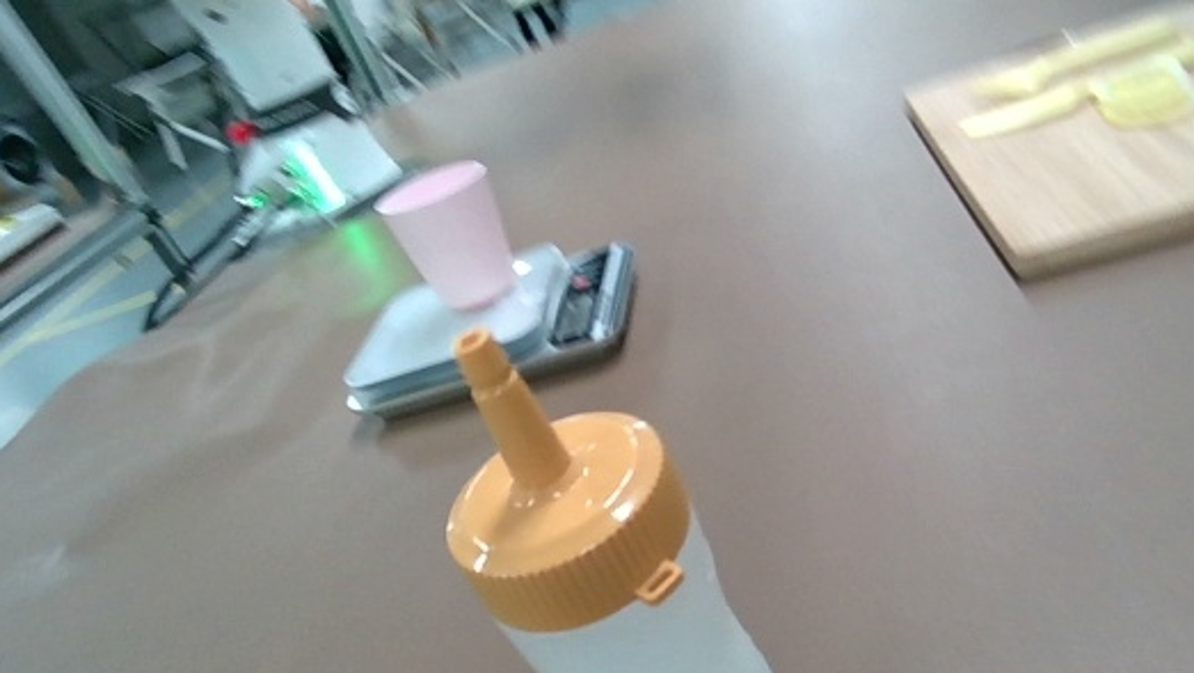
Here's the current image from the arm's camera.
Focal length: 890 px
Trimming the picture strip by strip from its top, does the pink cup survive longer than the bottle at 579,541? -> No.
Which statement about distance from the camera is true: the pink cup is nearer or the bottle at 579,541 is nearer? -> The bottle is nearer.
